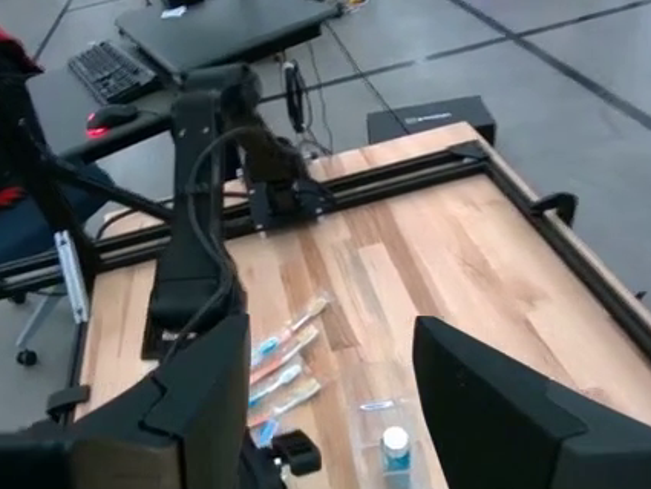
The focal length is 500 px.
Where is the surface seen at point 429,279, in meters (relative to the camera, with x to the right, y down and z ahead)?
(0.153, 0.053, 0.755)

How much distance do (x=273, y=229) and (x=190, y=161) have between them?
0.437 m

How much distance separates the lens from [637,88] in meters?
2.693

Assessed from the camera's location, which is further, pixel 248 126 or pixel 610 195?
pixel 610 195

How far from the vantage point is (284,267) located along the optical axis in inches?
31.93

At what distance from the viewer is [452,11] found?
149.44 inches

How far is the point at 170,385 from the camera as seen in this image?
70 mm

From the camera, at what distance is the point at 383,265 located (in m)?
0.787

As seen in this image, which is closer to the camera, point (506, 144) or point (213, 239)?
point (213, 239)

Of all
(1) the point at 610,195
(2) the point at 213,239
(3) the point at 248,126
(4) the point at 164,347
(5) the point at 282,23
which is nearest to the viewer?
(4) the point at 164,347

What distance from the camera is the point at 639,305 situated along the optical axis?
25.97 inches

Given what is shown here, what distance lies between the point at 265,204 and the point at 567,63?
2738 mm

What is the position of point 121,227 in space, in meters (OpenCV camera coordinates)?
(-0.394, -0.033, 0.929)

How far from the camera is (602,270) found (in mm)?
710

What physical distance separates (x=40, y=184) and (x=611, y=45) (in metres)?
3.335

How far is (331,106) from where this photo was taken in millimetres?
3005

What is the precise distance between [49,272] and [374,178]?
0.618 metres

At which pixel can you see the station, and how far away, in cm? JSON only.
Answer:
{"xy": [385, 456], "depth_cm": 55.3}
